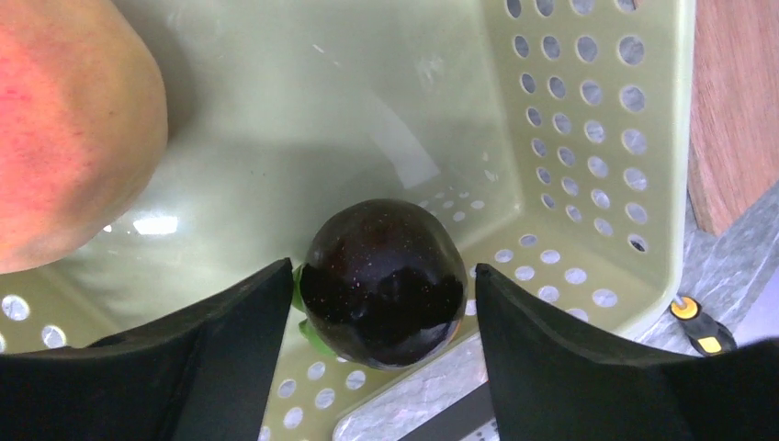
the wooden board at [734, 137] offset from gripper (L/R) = Right 0.215 metres.
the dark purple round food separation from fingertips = 0.021 metres.
